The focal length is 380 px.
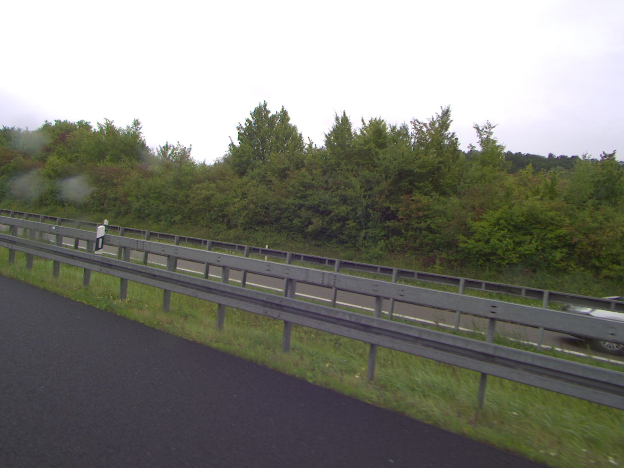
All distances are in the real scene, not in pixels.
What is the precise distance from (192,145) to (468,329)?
37127 millimetres

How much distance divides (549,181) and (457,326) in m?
18.7

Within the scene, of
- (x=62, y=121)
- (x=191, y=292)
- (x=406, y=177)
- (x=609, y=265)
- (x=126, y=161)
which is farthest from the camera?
(x=62, y=121)

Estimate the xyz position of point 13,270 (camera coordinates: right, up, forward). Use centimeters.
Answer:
(-682, -81, 868)

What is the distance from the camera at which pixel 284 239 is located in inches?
1020

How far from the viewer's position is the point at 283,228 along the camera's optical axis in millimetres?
26805

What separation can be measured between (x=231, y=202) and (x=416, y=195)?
13.4m

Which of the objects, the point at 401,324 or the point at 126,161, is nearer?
the point at 401,324

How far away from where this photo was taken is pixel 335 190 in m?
25.7

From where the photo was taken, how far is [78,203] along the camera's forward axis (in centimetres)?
3926

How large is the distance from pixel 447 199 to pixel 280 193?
36.1ft

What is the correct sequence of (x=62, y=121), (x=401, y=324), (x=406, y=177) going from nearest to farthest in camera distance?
(x=401, y=324)
(x=406, y=177)
(x=62, y=121)

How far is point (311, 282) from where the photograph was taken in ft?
17.2

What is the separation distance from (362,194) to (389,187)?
69.5 inches

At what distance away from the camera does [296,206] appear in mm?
26657

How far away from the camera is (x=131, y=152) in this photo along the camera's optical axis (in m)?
43.7

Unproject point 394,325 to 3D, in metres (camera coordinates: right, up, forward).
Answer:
(1.64, -1.76, 7.69)

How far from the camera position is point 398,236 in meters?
23.3

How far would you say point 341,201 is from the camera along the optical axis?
80.2ft

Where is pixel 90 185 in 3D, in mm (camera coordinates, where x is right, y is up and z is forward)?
(-22496, 4746, 38855)

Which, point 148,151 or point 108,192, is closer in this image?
point 108,192

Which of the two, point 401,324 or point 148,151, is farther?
point 148,151

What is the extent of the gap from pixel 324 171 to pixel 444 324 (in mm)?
20633
